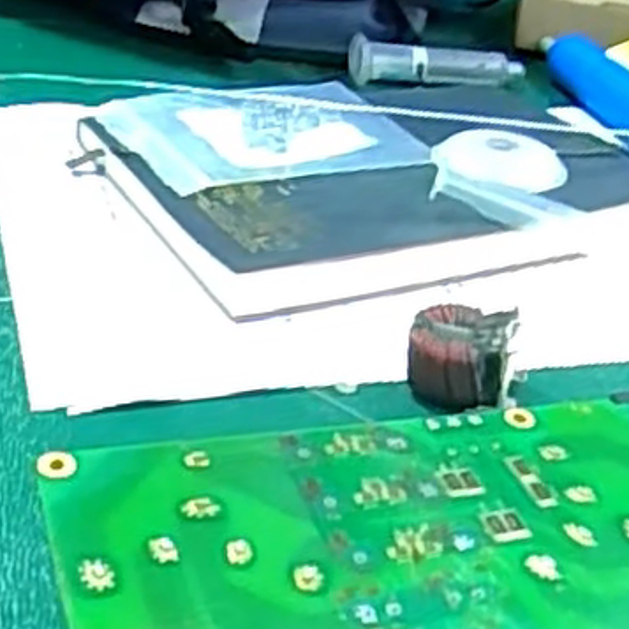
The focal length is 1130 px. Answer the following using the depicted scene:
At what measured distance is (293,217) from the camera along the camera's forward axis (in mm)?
392

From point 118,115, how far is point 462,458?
0.240 m

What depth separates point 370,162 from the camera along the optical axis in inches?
17.39

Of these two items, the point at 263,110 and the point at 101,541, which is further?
the point at 263,110

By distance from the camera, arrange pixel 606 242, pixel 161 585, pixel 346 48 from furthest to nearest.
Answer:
1. pixel 346 48
2. pixel 606 242
3. pixel 161 585

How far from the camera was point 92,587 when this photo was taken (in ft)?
0.664

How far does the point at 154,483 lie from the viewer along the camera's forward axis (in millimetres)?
228

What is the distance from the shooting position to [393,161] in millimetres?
448

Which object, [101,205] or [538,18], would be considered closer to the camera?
[101,205]

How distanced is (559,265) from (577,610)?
0.729ft

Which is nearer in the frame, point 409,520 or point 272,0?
point 409,520

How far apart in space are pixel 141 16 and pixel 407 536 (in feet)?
1.417

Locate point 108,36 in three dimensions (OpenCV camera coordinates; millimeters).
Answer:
(-108, -145, 585)

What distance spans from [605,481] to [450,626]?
61mm

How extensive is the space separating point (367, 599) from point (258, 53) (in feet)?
1.365

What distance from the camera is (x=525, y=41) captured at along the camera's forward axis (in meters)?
0.647

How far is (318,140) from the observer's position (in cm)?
45.6

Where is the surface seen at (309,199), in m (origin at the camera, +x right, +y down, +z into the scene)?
(-0.002, -0.041, 0.405)

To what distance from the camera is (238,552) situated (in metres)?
0.215

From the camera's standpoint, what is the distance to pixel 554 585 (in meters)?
0.222

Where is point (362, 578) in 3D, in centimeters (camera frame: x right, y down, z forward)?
(0.9, 4.9, 21.5)

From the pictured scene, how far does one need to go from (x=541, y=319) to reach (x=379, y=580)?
0.747ft

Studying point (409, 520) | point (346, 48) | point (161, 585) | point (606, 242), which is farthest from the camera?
point (346, 48)
